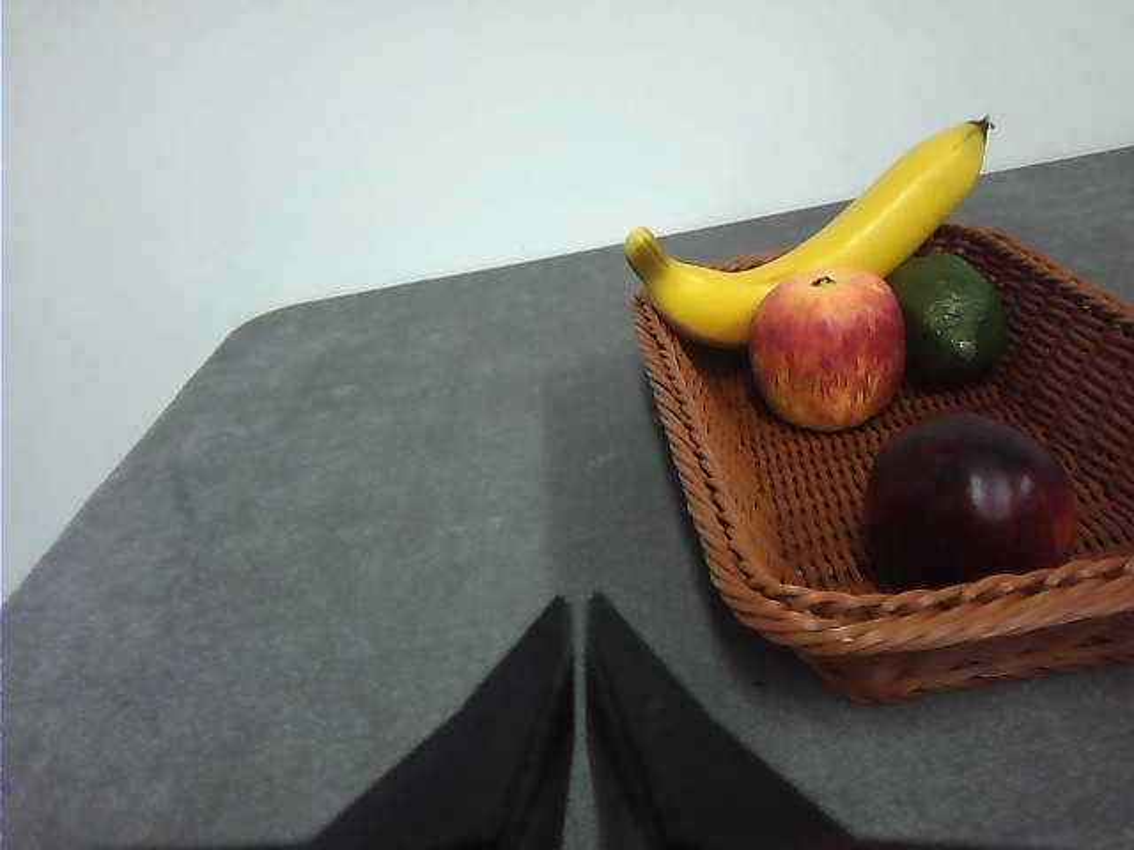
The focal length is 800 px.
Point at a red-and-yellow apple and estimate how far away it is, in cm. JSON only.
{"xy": [828, 347], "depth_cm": 34.7}
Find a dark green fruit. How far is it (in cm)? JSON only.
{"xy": [948, 317], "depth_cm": 36.8}
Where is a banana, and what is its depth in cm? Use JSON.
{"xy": [833, 239], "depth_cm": 41.4}
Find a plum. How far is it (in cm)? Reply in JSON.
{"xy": [970, 502], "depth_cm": 24.7}
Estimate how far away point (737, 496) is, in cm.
29.8
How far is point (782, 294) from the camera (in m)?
0.37
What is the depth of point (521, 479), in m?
0.41
